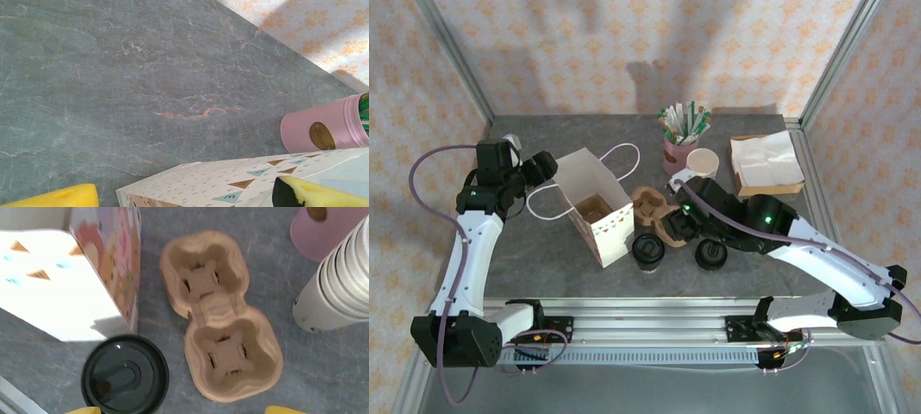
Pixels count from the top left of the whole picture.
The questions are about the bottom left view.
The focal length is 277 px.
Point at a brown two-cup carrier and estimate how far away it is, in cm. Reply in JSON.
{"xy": [220, 325], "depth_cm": 33.5}
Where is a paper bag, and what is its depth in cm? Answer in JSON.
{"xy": [97, 240], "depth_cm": 19.0}
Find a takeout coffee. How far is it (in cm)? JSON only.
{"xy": [124, 377], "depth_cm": 26.7}
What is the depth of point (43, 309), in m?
0.257
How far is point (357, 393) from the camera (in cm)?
37.8
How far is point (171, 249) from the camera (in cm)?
36.0
